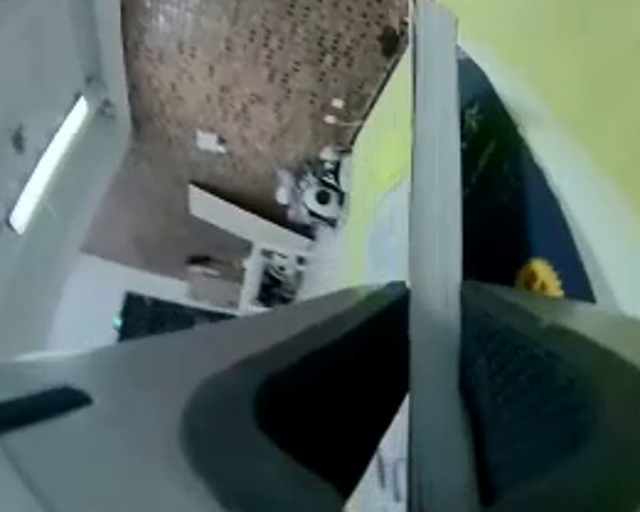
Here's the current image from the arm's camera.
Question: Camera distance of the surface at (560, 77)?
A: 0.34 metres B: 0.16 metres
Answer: B

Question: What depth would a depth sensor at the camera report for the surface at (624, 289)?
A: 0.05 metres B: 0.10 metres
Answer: B

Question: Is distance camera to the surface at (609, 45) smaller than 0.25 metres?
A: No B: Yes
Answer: B

